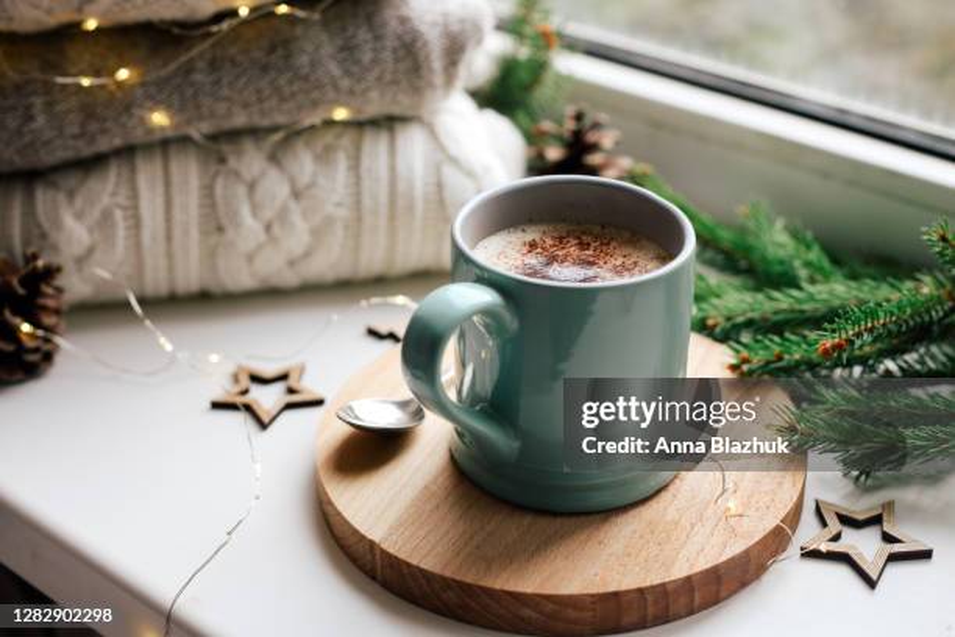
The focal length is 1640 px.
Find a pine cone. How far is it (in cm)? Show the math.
Position in the image: (578, 147)
Opposite edges: (532, 141), (632, 160)
Span in the image = √((632 − 532)² + (160 − 141)²) = 102 px
Real span ≈ 4.6 cm
Distance = focal length × real span ÷ span in the image = 1640 × 4.6 ÷ 102 = 74.0 cm
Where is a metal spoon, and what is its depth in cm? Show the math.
Position in the image: (386, 412)
Opposite edges: (344, 422), (453, 377)
Span in the image = √((453 − 344)² + (422 − 377)²) = 118 px
Real span ≈ 4.3 cm
Distance = focal length × real span ÷ span in the image = 1640 × 4.3 ÷ 118 = 59.8 cm
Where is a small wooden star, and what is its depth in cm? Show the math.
Position in the image: (852, 553)
Opposite edges: (820, 531), (930, 551)
Span in the image = √((930 − 820)² + (551 − 531)²) = 112 px
Real span ≈ 3.9 cm
Distance = focal length × real span ÷ span in the image = 1640 × 3.9 ÷ 112 = 57.1 cm
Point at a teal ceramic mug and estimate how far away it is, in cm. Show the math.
Position in the image: (548, 342)
Opposite edges: (492, 492), (610, 180)
Span in the image = √((610 − 492)² + (492 − 180)²) = 334 px
Real span ≈ 11.1 cm
Distance = focal length × real span ÷ span in the image = 1640 × 11.1 ÷ 334 = 54.5 cm
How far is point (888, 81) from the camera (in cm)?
73.0
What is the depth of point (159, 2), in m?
0.622
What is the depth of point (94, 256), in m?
0.660
